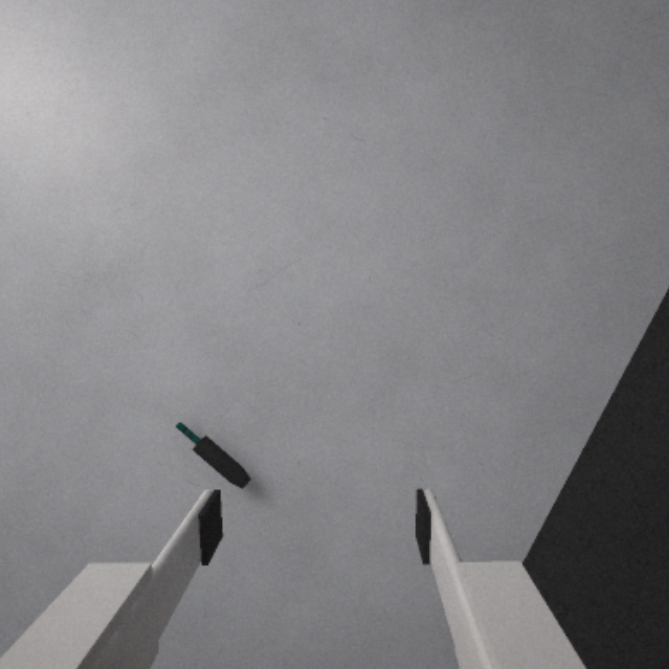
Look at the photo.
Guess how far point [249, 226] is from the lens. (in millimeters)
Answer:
247 mm
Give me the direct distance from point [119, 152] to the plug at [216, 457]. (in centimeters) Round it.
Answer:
16 cm
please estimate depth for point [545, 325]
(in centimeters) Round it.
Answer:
24 cm
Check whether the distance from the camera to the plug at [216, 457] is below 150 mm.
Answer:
nope
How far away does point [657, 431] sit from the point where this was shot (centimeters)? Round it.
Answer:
23 cm
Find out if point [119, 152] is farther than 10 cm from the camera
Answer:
yep
